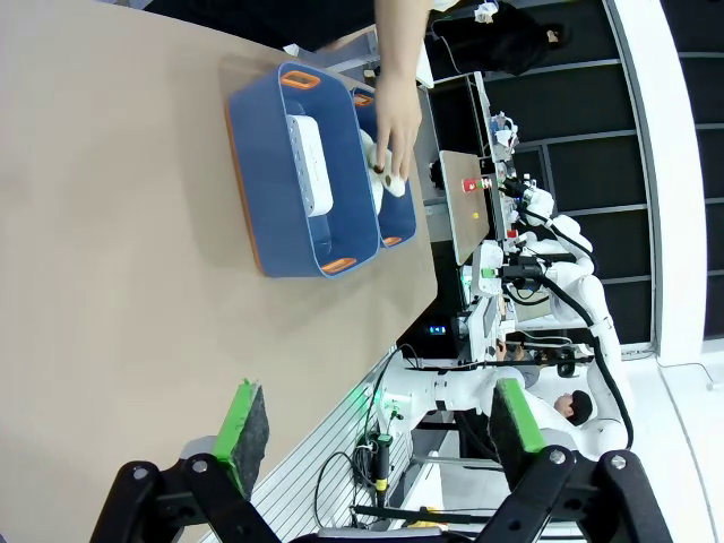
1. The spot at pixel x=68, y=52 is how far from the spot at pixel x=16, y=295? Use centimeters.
About 23 cm
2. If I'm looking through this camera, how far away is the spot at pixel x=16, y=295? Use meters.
About 0.24 m
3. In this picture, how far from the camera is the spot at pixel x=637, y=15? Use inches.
About 109 in
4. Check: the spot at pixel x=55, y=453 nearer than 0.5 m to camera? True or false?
True
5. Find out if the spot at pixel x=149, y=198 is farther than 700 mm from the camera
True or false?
False
